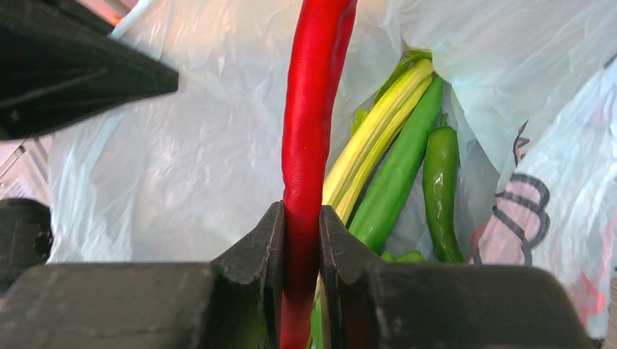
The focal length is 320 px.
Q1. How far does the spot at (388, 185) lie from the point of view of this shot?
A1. About 277 mm

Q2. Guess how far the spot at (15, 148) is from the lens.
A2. About 539 mm

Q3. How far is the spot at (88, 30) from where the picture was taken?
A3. About 130 mm

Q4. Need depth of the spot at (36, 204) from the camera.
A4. About 312 mm

